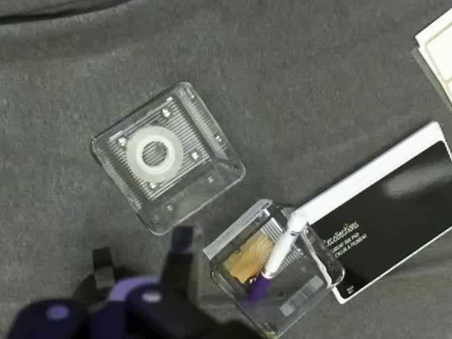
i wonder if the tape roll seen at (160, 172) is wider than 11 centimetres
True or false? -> false
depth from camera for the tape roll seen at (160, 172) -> It's roughly 53.5 centimetres from the lens.
